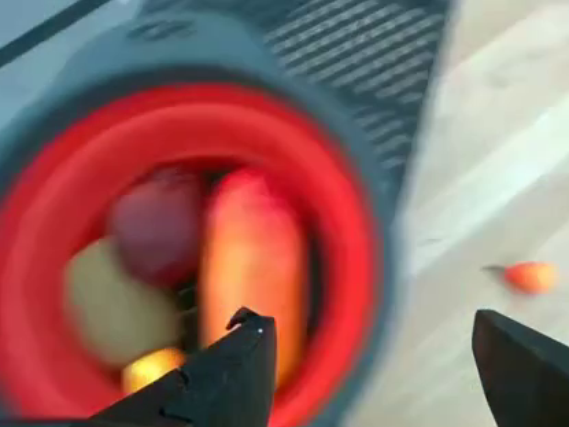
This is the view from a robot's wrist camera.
The long orange fruit at <250, 265> is out of line with the gripper, and to fix that it must be moved in the image to the right.
In camera directions, the long orange fruit at <250, 265> must be moved to the dark red ball at <154, 223> by 1.6 inches left, 0.8 inches up and 0.6 inches back.
